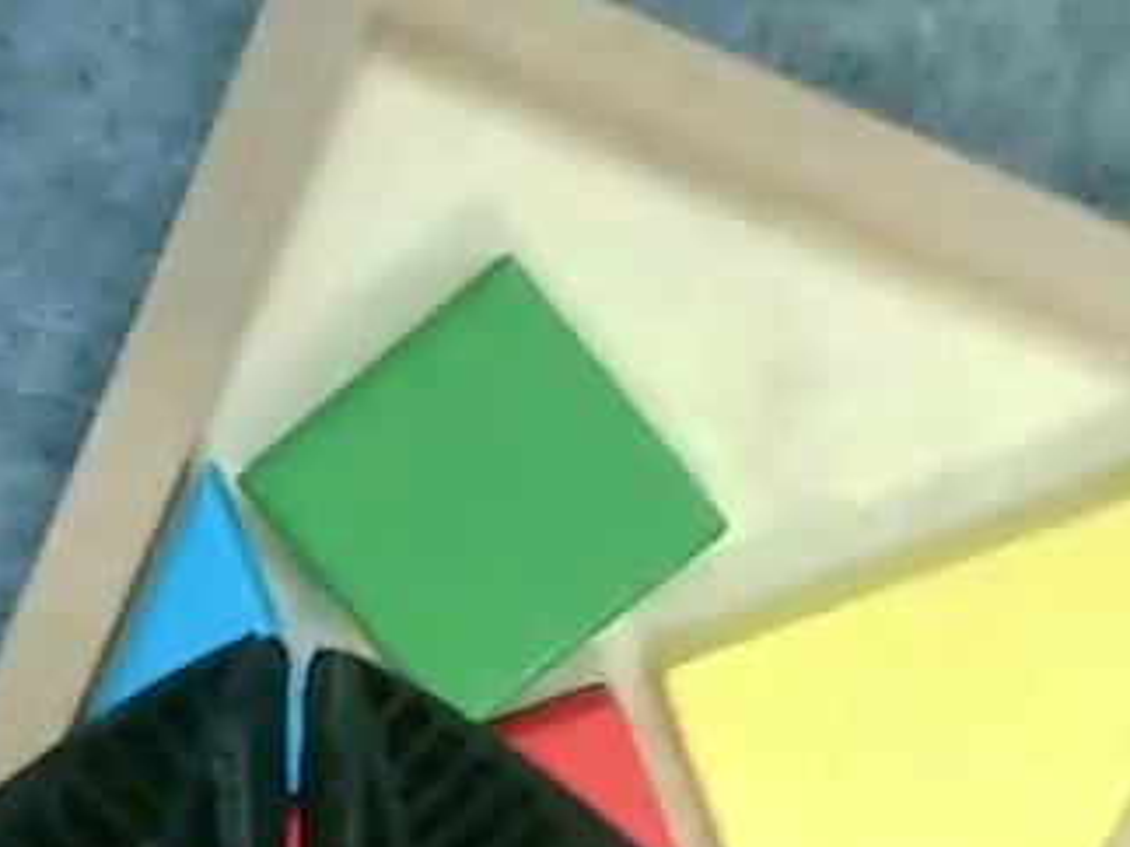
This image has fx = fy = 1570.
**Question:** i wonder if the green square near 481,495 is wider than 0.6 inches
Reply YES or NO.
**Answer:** YES

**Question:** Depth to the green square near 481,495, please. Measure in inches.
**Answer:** 6.2 inches

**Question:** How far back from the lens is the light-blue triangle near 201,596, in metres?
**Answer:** 0.159 metres

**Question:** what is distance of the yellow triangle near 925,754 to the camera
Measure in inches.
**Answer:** 6.2 inches

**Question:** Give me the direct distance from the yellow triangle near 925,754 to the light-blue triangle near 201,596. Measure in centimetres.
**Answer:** 7.4 centimetres

